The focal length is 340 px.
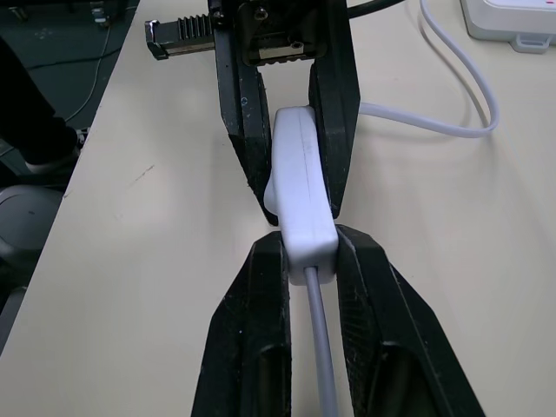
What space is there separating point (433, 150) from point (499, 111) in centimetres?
6.5

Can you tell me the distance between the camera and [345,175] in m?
0.109

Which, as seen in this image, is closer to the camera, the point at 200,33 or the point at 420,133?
the point at 200,33

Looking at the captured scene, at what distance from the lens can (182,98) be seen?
8.94 inches

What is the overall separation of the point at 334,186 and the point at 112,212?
131 mm

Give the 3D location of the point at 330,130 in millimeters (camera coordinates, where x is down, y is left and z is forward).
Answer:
(-24, -18, 108)

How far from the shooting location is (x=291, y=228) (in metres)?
0.087

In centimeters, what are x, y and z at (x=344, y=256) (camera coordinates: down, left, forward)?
(1.1, -1.7, 8.1)

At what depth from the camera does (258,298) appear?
6.8cm

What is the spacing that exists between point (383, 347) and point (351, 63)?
0.299 feet

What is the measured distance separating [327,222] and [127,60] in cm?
22.4

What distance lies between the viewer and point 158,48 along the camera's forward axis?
0.139m

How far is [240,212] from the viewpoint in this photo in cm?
18.7

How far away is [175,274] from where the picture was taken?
0.552 feet

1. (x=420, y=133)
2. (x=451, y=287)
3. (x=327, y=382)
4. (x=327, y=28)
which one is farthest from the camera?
(x=420, y=133)

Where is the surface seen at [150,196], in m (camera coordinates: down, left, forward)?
(-0.006, 0.068, 0.190)

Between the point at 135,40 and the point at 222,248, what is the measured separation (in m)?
0.182

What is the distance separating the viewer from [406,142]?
21.3cm

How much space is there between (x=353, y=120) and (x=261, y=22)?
4.6 centimetres

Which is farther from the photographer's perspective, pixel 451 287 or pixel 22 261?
pixel 22 261

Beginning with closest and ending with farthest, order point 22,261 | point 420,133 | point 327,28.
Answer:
point 327,28, point 420,133, point 22,261

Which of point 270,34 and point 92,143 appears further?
point 92,143

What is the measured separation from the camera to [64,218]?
0.596 ft
